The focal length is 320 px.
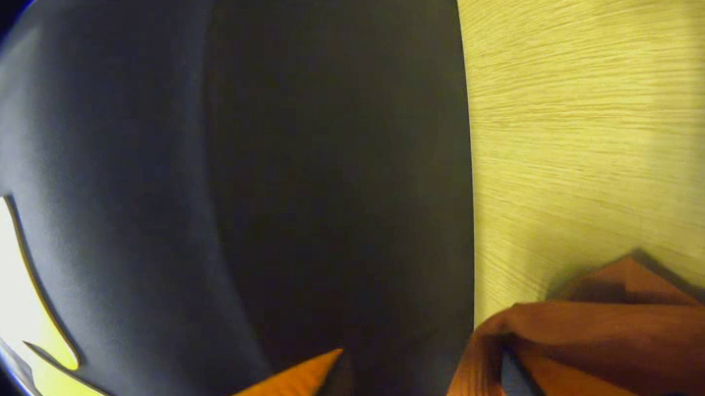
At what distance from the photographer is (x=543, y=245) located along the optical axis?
0.196 m

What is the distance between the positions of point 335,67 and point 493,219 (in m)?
0.189

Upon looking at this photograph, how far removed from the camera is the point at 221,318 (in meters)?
0.181

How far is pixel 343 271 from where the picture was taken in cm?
21.2

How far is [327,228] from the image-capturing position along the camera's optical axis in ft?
0.672

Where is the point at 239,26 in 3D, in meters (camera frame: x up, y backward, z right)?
(0.123, -0.166, -0.080)

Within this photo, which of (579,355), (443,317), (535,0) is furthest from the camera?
(443,317)

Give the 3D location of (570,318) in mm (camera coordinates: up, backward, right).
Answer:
(-65, -111, 100)

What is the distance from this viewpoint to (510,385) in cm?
10.7

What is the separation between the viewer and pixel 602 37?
115 millimetres

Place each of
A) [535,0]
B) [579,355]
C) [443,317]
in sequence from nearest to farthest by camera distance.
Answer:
1. [579,355]
2. [535,0]
3. [443,317]

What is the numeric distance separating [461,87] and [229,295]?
24.8 centimetres

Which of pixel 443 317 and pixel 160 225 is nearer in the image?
pixel 160 225

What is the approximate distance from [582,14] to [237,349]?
33.2 centimetres

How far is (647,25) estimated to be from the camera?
3.21 inches

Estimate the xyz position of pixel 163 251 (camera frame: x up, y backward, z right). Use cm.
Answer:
(-3.4, -16.6, -11.8)

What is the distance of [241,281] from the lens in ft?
0.606

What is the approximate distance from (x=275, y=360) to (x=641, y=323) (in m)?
0.223

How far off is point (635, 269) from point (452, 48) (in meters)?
0.233

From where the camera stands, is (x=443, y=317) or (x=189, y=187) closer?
(x=189, y=187)

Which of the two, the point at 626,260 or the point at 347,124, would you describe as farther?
the point at 347,124

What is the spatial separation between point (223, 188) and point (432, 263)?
17.0 centimetres

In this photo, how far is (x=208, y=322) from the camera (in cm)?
17.8
